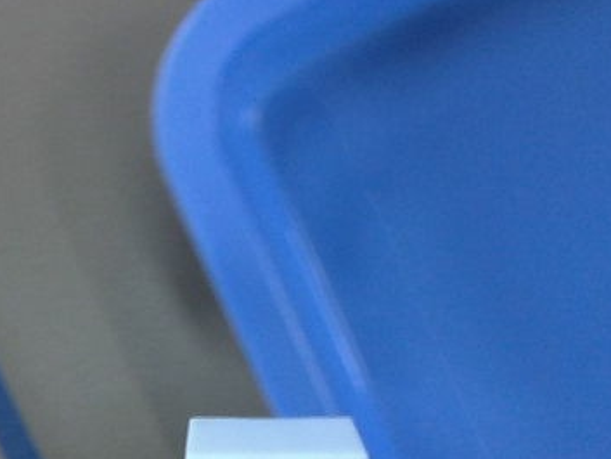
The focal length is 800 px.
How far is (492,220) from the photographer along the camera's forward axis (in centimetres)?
22.8

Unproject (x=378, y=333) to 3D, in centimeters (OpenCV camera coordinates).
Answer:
(2.0, 2.9, 22.9)

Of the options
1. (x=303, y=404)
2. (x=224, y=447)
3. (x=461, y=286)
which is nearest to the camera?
(x=224, y=447)

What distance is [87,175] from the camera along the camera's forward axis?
0.723 ft

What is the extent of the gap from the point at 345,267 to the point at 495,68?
6.8 cm

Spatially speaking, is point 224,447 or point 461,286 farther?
point 461,286

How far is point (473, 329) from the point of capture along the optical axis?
230 millimetres

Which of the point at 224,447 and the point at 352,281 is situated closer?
the point at 224,447

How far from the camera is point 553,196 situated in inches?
9.00

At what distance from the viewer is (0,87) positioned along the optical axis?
0.713 ft

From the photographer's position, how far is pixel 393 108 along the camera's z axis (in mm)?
225

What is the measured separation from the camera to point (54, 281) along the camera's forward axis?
223 mm

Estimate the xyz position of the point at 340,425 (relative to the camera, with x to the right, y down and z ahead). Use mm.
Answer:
(6, 37, 153)

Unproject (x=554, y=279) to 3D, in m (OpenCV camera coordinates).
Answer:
(0.068, 0.014, 0.230)

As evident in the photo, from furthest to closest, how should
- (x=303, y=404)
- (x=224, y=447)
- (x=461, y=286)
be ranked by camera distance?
(x=461, y=286), (x=303, y=404), (x=224, y=447)

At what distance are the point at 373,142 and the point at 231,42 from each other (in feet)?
0.16

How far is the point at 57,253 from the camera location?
222 millimetres

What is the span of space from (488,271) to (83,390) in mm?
119

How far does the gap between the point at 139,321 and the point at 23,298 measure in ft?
0.11

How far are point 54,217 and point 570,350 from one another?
0.15 meters

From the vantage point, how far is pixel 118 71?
0.22m

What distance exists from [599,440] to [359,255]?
0.09 m
